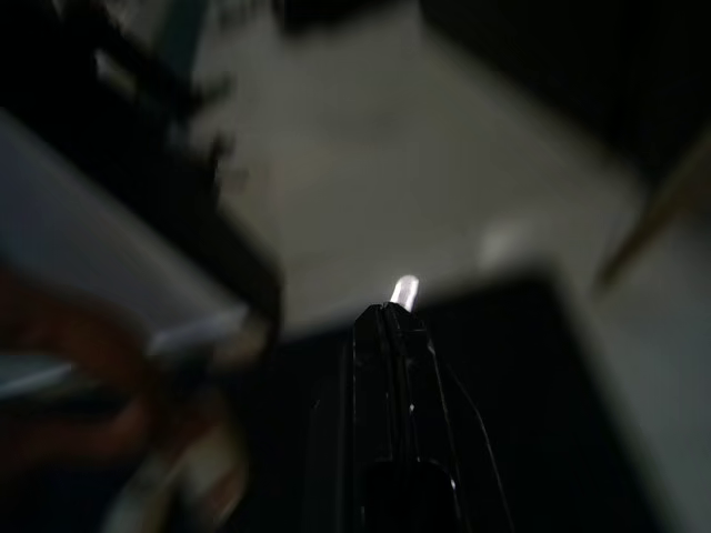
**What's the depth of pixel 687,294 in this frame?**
Looks like 80.9cm.

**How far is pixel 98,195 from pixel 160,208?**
11.5cm

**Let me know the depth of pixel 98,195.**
83.8cm or so.

